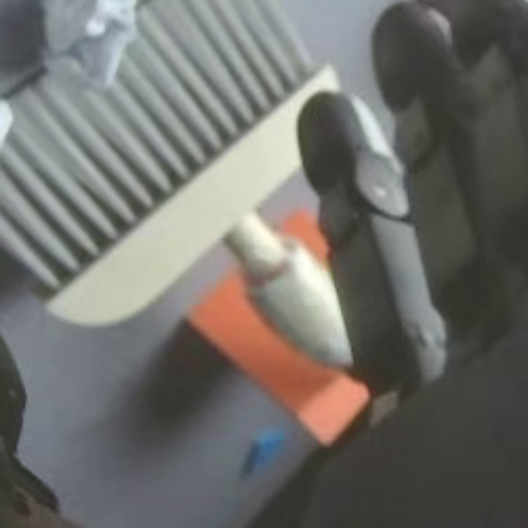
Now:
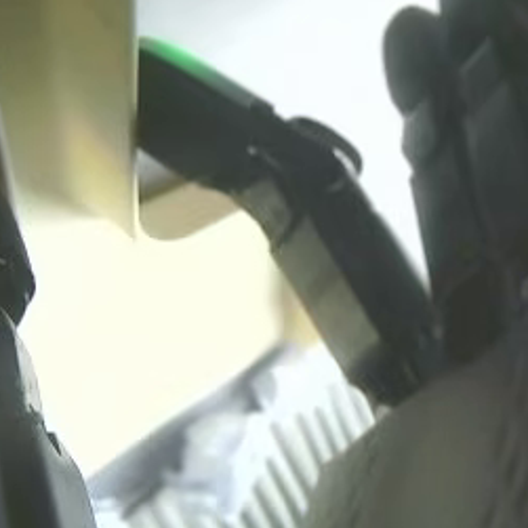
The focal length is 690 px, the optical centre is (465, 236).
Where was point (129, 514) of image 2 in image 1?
[10, 95]
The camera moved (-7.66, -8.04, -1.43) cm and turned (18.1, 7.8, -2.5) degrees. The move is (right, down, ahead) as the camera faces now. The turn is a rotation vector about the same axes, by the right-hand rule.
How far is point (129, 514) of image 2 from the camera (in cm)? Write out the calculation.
Same point in image 1: (10, 95)
Lens distortion: small
With the camera's turn undone = (10, 95) rotated by (-18.1, -7.8, 2.5) degrees = (-125, 289)
Shift in x = -125 − 129 = -254 px
Pixels from centre = -125 − 465 = -590 px
Depth = (focal length × move right − pixels from centre × move ahead) ÷ shift = (690 × (-7.66) − (-590) × (-1.43)) ÷ (-254) = (-5285.4 − 843.7) ÷ (-254) = -6129.1 ÷ (-254) = 24.1 cm
